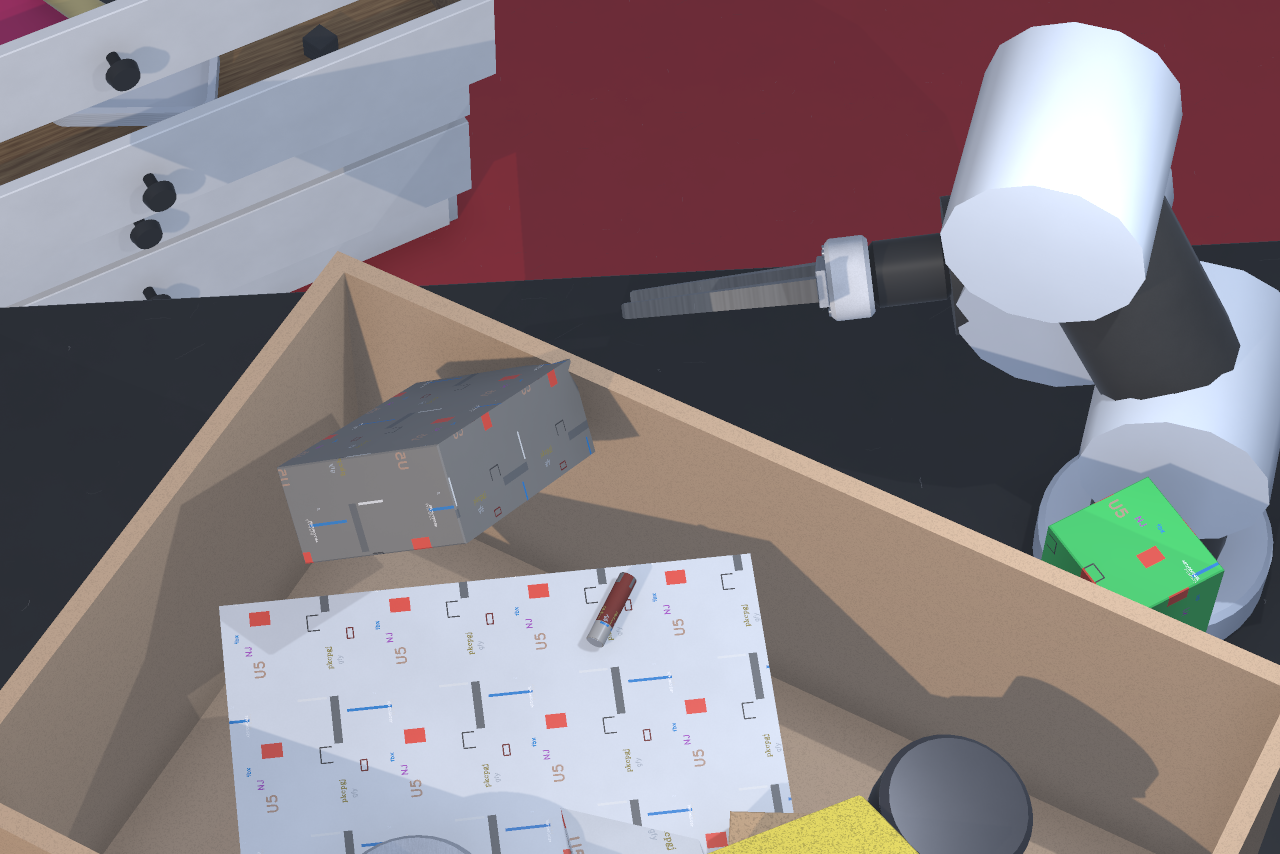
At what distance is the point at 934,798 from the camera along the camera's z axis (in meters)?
1.663

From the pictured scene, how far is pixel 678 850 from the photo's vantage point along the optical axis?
1.687 metres

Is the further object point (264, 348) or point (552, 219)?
point (552, 219)

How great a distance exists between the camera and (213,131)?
2536 mm

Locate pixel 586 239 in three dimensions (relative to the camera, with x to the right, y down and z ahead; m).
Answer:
(-0.051, -0.178, 2.986)

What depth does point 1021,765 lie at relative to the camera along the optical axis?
1.830m

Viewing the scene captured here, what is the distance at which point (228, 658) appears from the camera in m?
1.718

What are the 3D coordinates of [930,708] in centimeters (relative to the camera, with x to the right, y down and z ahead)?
(16.9, 16.4, 183.3)

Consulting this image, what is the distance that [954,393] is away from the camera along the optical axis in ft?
6.643

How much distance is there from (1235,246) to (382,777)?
0.739m

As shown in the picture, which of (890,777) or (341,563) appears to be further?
(341,563)

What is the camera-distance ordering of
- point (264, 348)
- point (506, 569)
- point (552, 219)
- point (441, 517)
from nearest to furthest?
point (441, 517) < point (264, 348) < point (506, 569) < point (552, 219)

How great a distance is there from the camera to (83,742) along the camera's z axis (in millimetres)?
1727

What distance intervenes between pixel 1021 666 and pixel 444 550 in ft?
1.277

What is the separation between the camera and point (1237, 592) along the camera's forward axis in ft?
6.224

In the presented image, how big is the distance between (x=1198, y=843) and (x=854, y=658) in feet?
0.730

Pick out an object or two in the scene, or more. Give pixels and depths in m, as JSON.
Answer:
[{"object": "battery", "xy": [611, 609], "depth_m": 1.735}]

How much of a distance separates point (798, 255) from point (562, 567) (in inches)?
43.39
